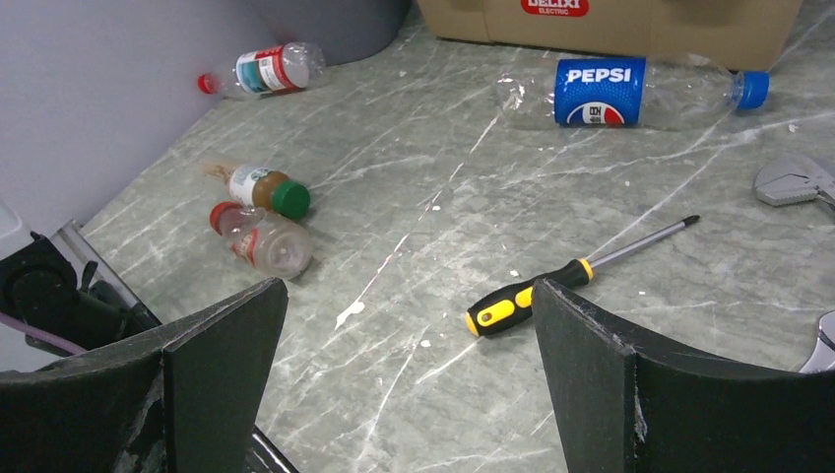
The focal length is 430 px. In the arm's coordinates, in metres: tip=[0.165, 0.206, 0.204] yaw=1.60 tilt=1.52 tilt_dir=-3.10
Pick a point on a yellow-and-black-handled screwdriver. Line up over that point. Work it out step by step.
Yellow-and-black-handled screwdriver: pixel (502, 309)
Going straight down, the gripper lands at: (511, 423)
Error right in the image ≈ 0.007 m (measured parallel to the ground, though from here the point appears left of the landing spot)
Error up in the image ≈ 0.073 m
Image right, in the arm's axes = (cos(yaw), sin(yaw)) = (cos(1.60), sin(1.60)) = (-0.029, 1.000)
Image up, in the arm's axes = (-sin(yaw), cos(yaw)) = (-1.000, -0.029)
Move = error right × image right + error up × image up = 0.007 × (-0.029, 1.000) + 0.073 × (-1.000, -0.029) = (-0.073, 0.005) m
Goal = tip + move = (0.165, 0.206) + (-0.073, 0.005) = (0.092, 0.211) m
Distance to move = √((-0.073)² + 0.005²) = 0.073 m
Lined up to begin with (within 0.02 m)? 0.073 ≥ 0.02, so no
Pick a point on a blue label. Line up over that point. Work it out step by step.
Blue label: pixel (599, 88)
Going straight down, the gripper lands at: (511, 423)
Error right in the image ≈ 0.122 m
Error up in the image ≈ 0.267 m
Image right, in the arm's axes = (cos(yaw), sin(yaw)) = (cos(1.60), sin(1.60)) = (-0.029, 1.000)
Image up, in the arm's axes = (-sin(yaw), cos(yaw)) = (-1.000, -0.029)
Move = error right × image right + error up × image up = 0.122 × (-0.029, 1.000) + 0.267 × (-1.000, -0.029) = (-0.271, 0.114) m
Goal = tip + move = (0.165, 0.206) + (-0.271, 0.114) = (-0.106, 0.320) m
Distance to move = √((-0.271)² + 0.114²) = 0.294 m
Lined up to begin with (within 0.02 m)? 0.294 ≥ 0.02, so no
